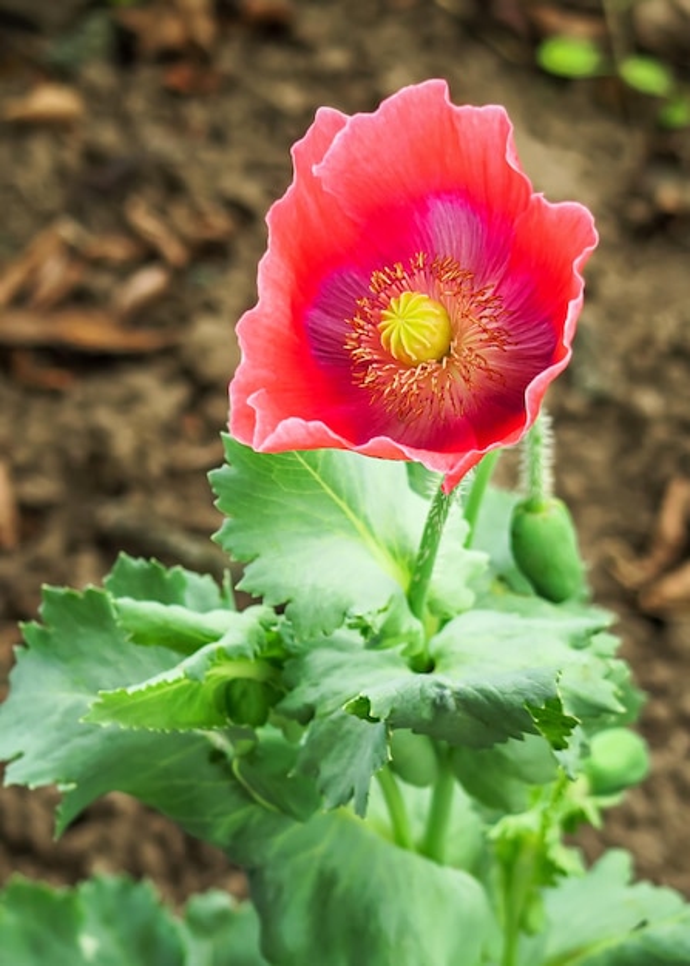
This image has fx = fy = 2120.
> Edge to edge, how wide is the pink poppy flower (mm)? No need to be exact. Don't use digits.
Ninety-three millimetres
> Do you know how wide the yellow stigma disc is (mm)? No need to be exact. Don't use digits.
Seventeen millimetres
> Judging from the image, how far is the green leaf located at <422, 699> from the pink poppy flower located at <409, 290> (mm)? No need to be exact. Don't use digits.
One hundred five millimetres
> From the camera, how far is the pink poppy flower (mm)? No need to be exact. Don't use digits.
Five hundred forty-five millimetres
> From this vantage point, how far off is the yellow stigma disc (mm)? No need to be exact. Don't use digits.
Five hundred twenty-seven millimetres
